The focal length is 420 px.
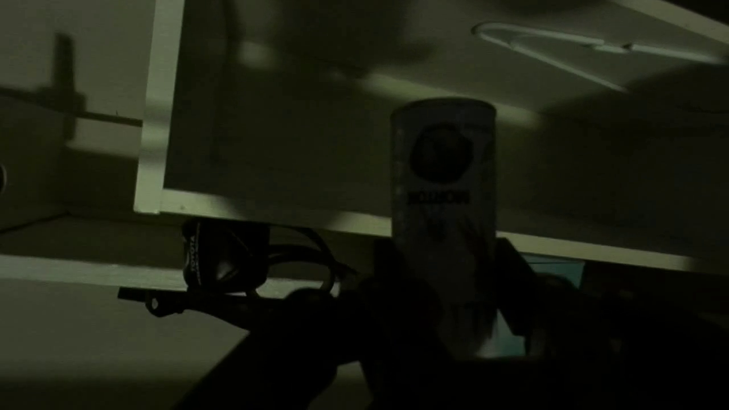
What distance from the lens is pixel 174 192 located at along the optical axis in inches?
8.99

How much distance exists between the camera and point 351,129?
2.079ft

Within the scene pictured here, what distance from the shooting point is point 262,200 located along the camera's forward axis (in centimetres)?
24.4

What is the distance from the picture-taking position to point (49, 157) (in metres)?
0.504

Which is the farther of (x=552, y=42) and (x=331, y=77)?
(x=331, y=77)

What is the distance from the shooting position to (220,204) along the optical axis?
236 millimetres

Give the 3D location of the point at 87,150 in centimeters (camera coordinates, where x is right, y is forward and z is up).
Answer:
(-36.0, 54.0, 7.3)

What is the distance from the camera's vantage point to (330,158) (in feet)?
2.062

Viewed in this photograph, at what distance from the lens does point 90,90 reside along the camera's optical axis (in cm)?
54.6

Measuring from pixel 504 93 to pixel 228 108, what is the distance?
1.328 feet

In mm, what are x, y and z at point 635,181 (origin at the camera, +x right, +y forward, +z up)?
(498, 776, 48)

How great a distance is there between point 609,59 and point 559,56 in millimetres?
44

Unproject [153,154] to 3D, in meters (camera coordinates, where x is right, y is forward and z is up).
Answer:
(-0.114, 0.223, 0.028)

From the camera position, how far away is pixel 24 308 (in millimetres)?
572

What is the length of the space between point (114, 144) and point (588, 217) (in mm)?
791

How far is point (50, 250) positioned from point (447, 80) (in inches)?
19.74

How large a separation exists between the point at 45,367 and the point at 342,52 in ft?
1.977

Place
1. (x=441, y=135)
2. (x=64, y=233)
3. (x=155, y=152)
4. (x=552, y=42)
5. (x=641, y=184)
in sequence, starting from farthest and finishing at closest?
(x=641, y=184), (x=64, y=233), (x=552, y=42), (x=155, y=152), (x=441, y=135)

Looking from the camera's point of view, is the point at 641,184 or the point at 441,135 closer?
the point at 441,135

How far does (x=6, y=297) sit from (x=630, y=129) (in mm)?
1001

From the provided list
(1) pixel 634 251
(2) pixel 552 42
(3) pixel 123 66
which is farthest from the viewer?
(3) pixel 123 66

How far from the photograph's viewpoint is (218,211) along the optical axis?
23.6 cm

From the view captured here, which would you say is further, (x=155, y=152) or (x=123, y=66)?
(x=123, y=66)
